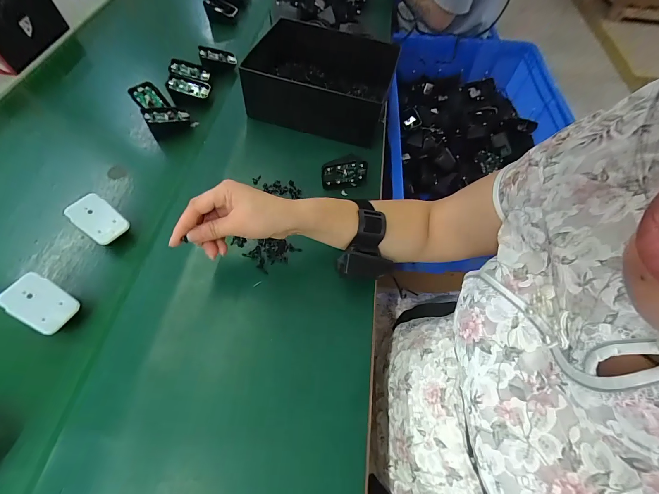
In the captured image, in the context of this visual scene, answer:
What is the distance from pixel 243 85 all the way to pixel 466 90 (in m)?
0.583

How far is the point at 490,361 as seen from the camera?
0.243 meters

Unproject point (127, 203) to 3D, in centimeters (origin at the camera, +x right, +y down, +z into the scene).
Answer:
(-29.6, -6.3, 44.4)

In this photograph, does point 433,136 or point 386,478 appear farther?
point 433,136

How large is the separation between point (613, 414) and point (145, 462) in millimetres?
369

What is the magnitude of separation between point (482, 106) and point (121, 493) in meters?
0.946

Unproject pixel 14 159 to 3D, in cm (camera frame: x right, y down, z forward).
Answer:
(-66.4, -18.4, 63.8)

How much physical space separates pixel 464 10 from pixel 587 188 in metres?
0.693

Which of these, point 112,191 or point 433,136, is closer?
point 112,191

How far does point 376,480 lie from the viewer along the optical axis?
38.5cm

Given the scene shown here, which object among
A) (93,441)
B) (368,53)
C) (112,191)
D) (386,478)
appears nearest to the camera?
(93,441)

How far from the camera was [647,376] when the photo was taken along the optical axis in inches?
5.68

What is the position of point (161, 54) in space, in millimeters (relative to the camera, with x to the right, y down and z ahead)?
(-639, -732, 1152)

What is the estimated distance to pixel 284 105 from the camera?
51.7 centimetres

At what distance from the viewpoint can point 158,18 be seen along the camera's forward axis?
1.026m

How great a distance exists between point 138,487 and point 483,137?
80.6 centimetres

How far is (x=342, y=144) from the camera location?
0.515m

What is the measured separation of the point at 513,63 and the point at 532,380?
2.705ft

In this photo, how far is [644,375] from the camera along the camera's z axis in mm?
145

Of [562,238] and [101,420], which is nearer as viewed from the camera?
[562,238]

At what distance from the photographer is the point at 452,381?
1.072 ft

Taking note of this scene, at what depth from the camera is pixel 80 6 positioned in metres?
0.877

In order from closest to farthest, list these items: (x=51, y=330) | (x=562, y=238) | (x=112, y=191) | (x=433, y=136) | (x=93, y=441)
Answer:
1. (x=562, y=238)
2. (x=93, y=441)
3. (x=51, y=330)
4. (x=112, y=191)
5. (x=433, y=136)
